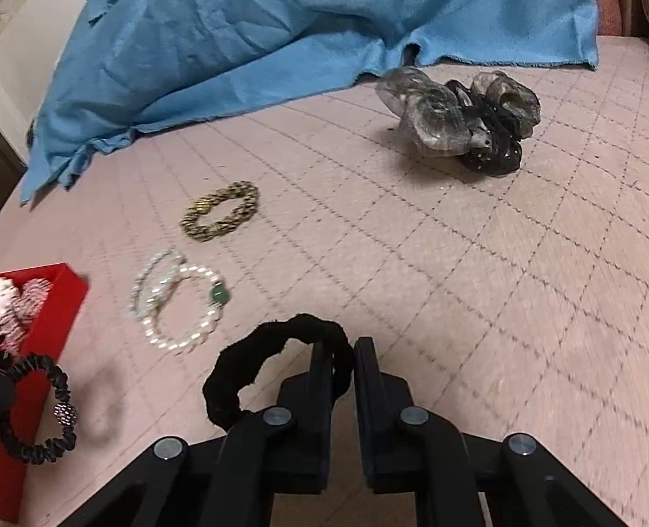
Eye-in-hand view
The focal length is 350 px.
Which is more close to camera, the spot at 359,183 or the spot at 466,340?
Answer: the spot at 466,340
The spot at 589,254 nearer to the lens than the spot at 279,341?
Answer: nope
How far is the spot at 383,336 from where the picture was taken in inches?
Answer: 6.5 inches
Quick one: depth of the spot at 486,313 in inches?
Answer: 6.1 inches
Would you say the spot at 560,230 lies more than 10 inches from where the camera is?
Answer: nope
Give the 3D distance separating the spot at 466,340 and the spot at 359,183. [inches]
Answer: 5.2 inches
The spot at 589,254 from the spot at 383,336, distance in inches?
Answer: 4.7 inches
